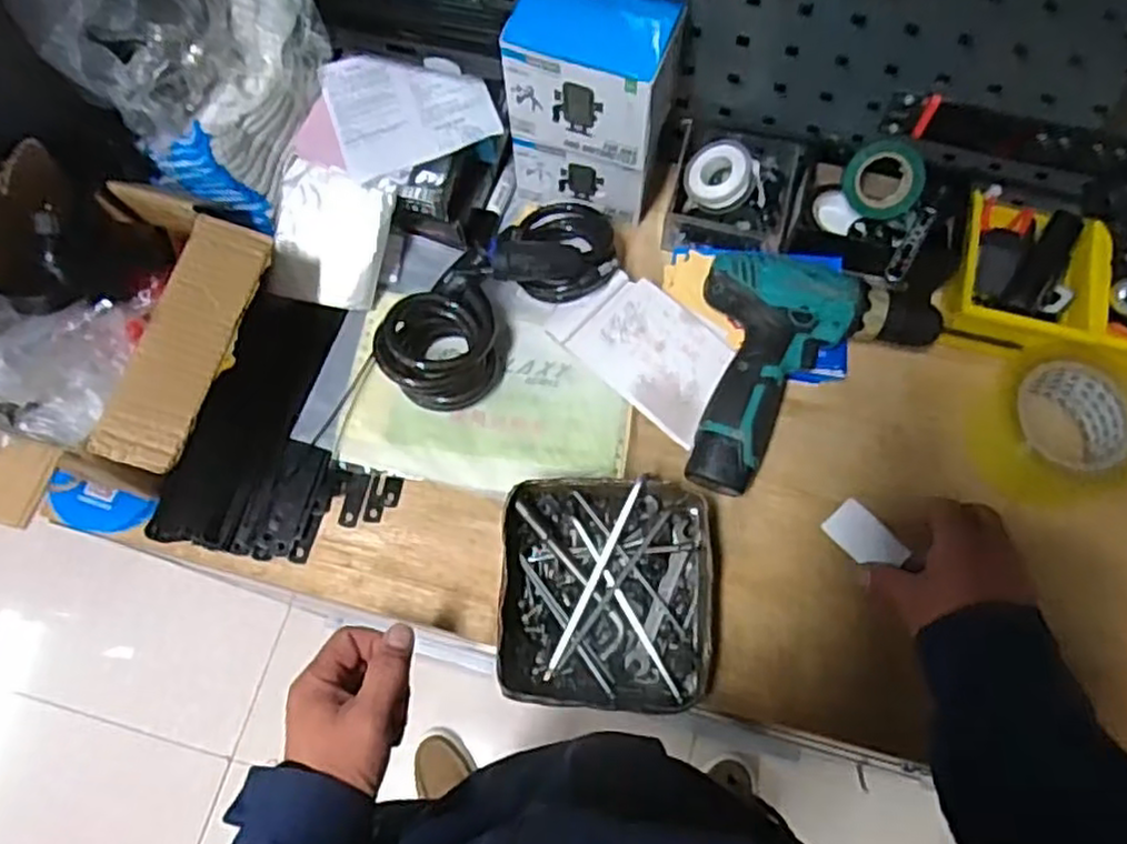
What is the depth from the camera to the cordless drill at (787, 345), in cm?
61.0
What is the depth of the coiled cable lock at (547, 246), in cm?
65.2
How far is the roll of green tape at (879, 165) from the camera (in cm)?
64.4
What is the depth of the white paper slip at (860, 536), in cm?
61.3
